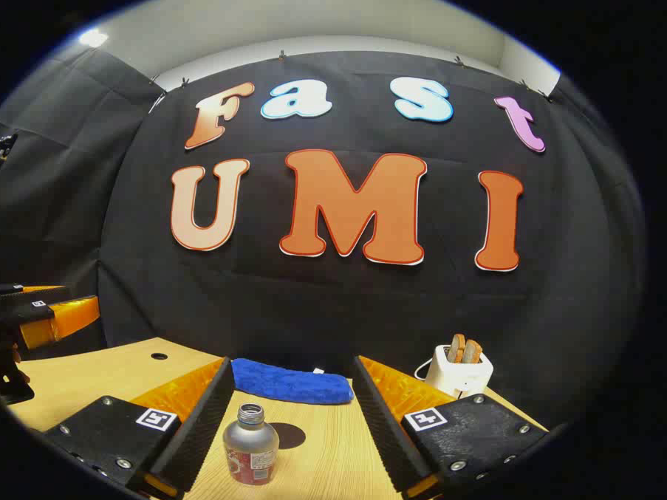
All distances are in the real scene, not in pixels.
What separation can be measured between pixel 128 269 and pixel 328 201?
2.265 feet

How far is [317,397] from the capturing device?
1.319 feet

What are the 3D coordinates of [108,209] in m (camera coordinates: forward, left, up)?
(0.614, 0.885, 0.204)

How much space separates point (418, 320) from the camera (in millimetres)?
507

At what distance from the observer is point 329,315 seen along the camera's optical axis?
0.530 metres

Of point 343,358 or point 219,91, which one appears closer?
point 343,358

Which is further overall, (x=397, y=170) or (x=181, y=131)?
(x=181, y=131)

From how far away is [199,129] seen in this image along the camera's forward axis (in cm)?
64.2

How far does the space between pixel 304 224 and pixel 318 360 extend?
37.8 centimetres

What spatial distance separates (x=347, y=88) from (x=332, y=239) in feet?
1.847

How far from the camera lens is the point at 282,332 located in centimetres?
54.1

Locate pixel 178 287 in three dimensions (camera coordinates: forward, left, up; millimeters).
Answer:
(576, 447, -124)

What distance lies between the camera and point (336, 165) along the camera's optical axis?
0.538 m

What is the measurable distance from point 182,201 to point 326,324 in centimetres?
57.7

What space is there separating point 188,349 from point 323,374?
419mm

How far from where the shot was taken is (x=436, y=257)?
0.497m

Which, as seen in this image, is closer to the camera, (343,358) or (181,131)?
(343,358)

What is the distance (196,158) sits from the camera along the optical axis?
24.36 inches

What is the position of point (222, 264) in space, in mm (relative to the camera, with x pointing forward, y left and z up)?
(565, 285, -43)

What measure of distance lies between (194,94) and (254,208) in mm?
782

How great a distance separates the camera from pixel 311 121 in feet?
1.915
